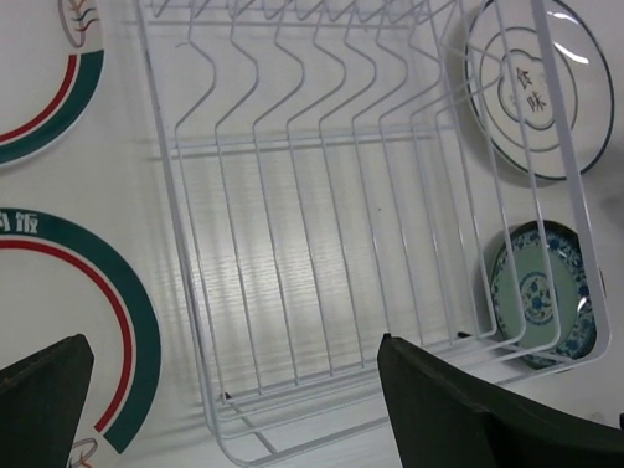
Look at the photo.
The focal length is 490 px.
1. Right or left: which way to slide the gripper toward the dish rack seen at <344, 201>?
right
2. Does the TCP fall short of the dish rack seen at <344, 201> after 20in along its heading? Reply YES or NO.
NO
